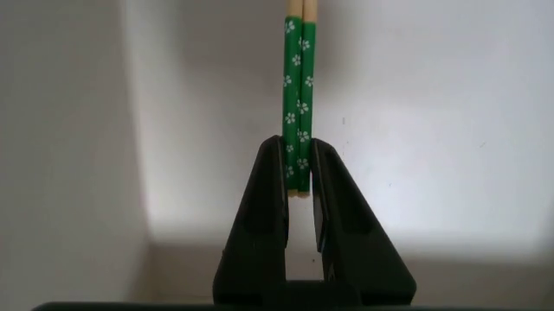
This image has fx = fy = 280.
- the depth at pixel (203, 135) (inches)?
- 8.0 in.
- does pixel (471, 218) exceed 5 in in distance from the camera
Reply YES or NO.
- YES.
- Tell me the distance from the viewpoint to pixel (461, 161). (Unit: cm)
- 20.4 cm.
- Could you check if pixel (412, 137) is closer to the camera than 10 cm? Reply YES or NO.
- NO.
